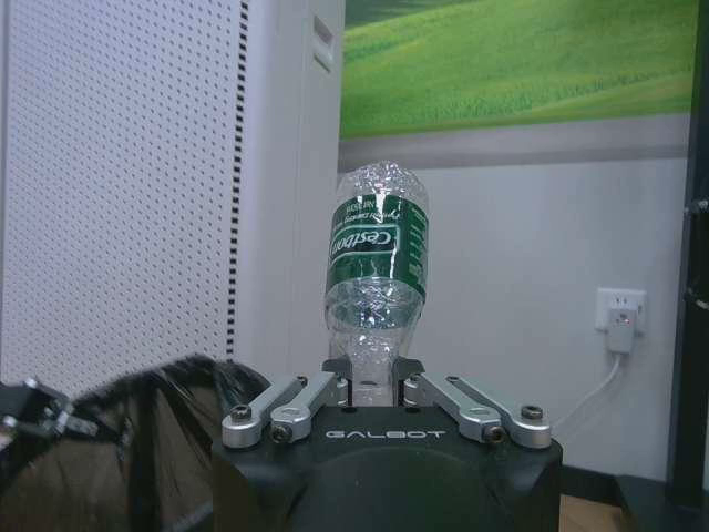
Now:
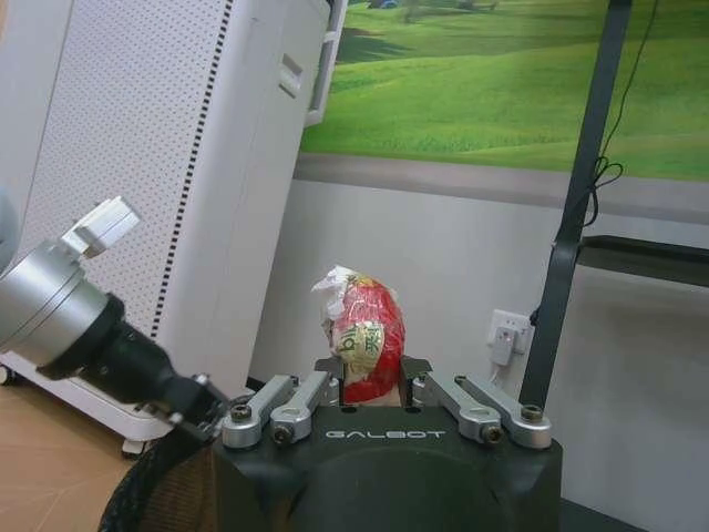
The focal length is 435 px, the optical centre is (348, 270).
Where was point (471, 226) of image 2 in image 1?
[551, 196]
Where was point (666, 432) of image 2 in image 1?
out of view
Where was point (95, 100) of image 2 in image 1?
[72, 113]
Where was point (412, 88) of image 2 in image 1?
[445, 44]
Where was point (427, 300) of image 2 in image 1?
[511, 291]
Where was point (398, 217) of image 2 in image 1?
[456, 200]
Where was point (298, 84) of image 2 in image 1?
[330, 54]
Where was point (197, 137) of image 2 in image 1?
[239, 139]
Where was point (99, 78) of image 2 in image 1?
[71, 82]
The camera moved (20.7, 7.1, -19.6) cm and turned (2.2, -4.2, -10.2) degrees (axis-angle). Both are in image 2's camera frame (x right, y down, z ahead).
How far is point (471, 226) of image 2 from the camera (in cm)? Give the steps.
In image 1: (551, 196)
Lens distortion: small
With the camera's turn undone = (551, 196) rotated by (-2.2, 4.2, 10.2) degrees = (599, 252)
Parallax in x = 599 - 471 = 128 px
Pixels from centre = 599 - 348 = 251 px
Depth = (focal length * move right - pixels from centre * move ahead) / parallax = (435 * 20.7 - 251 * (-19.6)) / 128 = (9004.5 - (-4919.6)) / 128 = 13924.1 / 128 = 108.8 cm
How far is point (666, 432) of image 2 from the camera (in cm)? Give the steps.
In image 1: out of view, so can't triangulate
Depth ~ 85.3 cm
